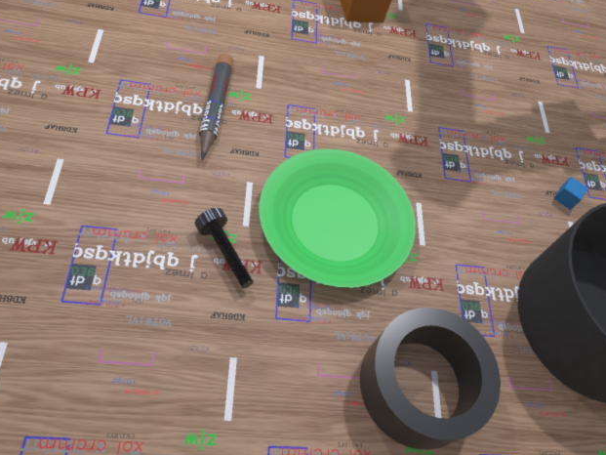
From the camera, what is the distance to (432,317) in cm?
47.9

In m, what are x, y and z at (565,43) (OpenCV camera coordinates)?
(0.375, -0.263, 0.782)

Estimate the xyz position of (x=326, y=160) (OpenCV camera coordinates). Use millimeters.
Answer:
(25, -70, 584)

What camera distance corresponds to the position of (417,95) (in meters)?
0.68

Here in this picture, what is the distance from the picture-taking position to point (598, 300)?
1.873ft

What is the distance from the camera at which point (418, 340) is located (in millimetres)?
509

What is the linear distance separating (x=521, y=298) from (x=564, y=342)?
2.74 inches

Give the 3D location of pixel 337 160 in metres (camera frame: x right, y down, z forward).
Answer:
(0.036, -0.070, 0.586)

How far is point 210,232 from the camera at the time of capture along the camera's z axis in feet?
1.71

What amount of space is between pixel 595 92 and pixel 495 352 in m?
0.43

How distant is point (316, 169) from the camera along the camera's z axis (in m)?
0.58

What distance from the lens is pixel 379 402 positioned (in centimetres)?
45.0

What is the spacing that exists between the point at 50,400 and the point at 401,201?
0.36m

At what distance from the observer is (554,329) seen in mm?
497

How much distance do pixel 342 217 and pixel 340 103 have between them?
0.16 m

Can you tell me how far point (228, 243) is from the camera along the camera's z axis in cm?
51.4
